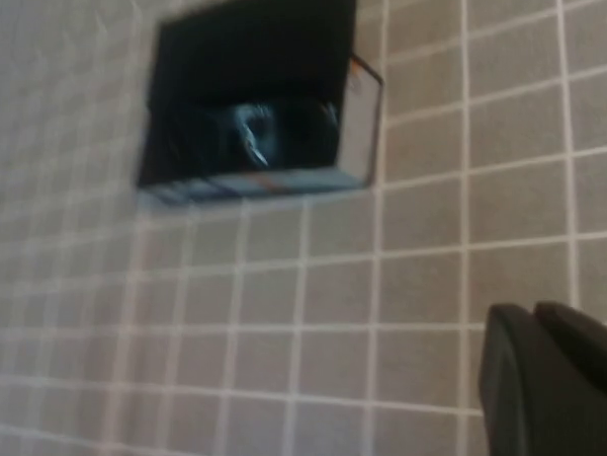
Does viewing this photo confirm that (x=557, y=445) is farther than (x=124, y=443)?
No

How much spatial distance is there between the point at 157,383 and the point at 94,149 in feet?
0.77

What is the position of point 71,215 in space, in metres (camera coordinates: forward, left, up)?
(0.513, 0.196, 0.011)

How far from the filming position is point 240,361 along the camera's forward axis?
1.218ft

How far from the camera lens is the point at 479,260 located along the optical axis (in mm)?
303

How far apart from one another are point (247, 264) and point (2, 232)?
31.3 centimetres

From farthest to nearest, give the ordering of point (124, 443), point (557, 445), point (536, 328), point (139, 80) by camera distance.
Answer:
point (139, 80) → point (124, 443) → point (536, 328) → point (557, 445)

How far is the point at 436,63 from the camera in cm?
34.3

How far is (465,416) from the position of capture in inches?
11.39

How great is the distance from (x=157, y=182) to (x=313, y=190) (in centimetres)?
10.8

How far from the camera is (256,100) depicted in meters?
0.37

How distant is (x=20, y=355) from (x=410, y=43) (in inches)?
15.41

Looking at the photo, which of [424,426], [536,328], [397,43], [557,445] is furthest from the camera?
[397,43]

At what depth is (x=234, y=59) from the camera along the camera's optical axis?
38.1 cm

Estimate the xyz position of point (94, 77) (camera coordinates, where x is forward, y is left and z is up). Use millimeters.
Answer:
(562, 192, 138)

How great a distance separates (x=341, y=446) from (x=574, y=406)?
0.866ft

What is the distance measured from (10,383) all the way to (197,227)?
22.7 centimetres

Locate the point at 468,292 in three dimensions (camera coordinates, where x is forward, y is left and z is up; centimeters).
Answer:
(30.1, -8.1, -3.2)

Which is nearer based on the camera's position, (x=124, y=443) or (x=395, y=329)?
(x=395, y=329)

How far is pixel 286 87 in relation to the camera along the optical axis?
354 millimetres

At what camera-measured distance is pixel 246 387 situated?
14.34 inches

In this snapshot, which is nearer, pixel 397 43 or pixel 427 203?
pixel 427 203

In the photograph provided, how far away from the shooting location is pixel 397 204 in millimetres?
335
